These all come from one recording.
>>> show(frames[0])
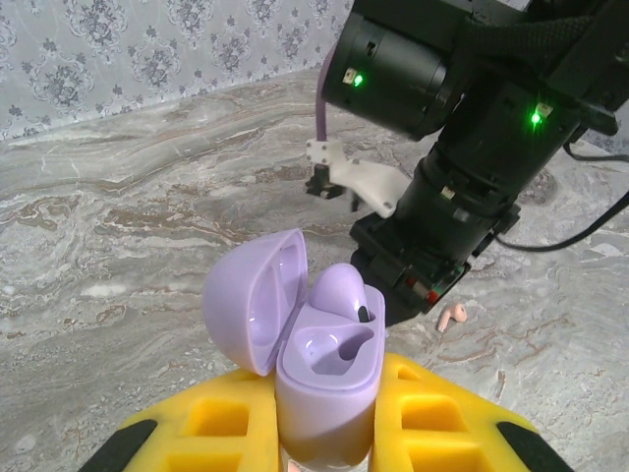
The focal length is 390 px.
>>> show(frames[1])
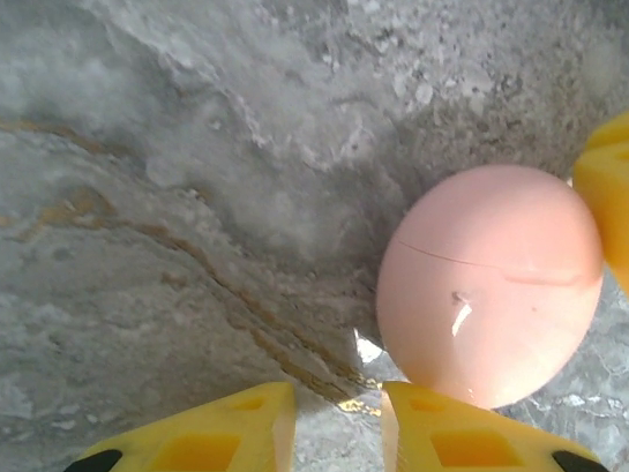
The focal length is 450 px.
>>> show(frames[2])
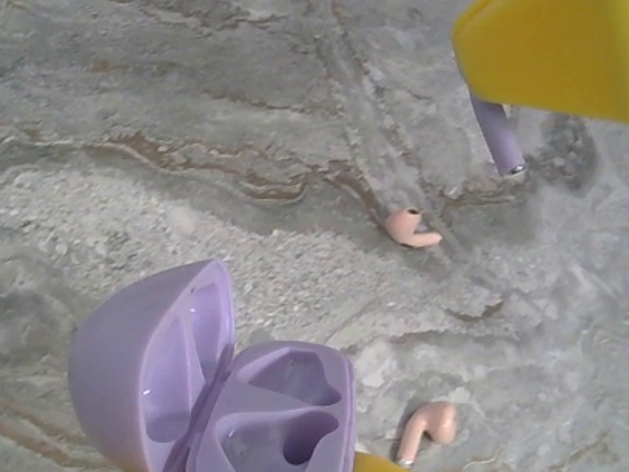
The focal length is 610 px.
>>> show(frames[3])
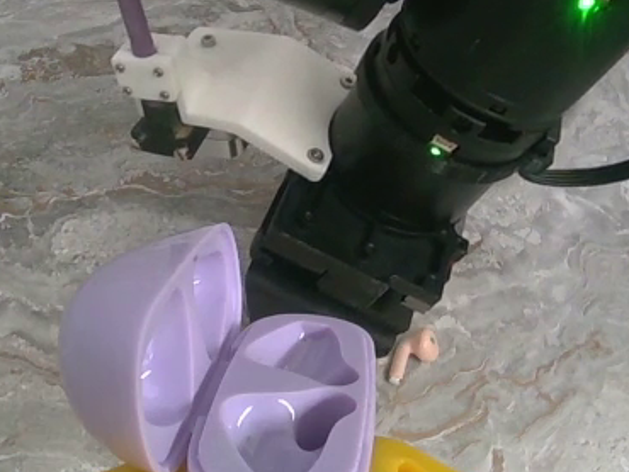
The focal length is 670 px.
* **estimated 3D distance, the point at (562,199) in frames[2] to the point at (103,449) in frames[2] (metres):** 0.365
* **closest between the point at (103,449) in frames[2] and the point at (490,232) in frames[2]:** point at (103,449) in frames[2]
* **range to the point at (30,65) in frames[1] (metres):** 0.067
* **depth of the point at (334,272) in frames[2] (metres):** 0.251
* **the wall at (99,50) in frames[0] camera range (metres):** 0.460
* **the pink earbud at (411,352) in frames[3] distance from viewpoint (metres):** 0.315
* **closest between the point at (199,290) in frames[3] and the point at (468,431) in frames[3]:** point at (199,290) in frames[3]
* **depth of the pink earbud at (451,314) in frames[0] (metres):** 0.330
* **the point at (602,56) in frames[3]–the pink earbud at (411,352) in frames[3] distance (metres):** 0.179
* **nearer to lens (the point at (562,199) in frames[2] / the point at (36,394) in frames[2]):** point at (36,394) in frames[2]
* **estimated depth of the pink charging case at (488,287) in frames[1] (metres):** 0.076
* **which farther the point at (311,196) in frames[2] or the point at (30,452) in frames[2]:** point at (311,196) in frames[2]
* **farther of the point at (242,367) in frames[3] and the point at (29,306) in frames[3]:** point at (29,306) in frames[3]
